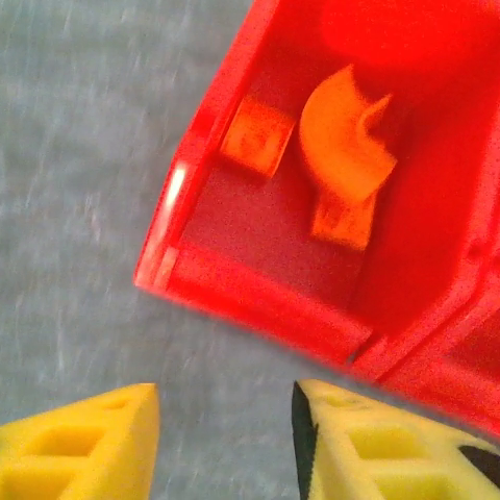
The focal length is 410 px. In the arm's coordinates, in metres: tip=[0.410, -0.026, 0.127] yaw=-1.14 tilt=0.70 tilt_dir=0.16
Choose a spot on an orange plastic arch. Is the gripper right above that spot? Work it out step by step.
Orange plastic arch: pixel (346, 131)
Spot straight below the gripper: (172, 370)
Error right in the picture ≈ 0.087 m
Error up in the picture ≈ 0.123 m
Picture right, in the arm's axes = (cos(yaw), sin(yaw)) = (cos(-1.14), sin(-1.14)) = (0.418, -0.909)
Picture up, in the arm's axes = (-sin(yaw), cos(yaw)) = (0.909, 0.418)
Move = error right · picture right + error up · picture up = 0.087 · (0.418, -0.909) + 0.123 · (0.909, 0.418) = (0.148, -0.028) m
Target = tip + move = (0.410, -0.026) + (0.148, -0.028) = (0.558, -0.054) m
Length of the move = √(0.148² + (-0.028)²) = 0.151 m
Lined up (within 0.02 m)? 0.151 ≥ 0.02, so no
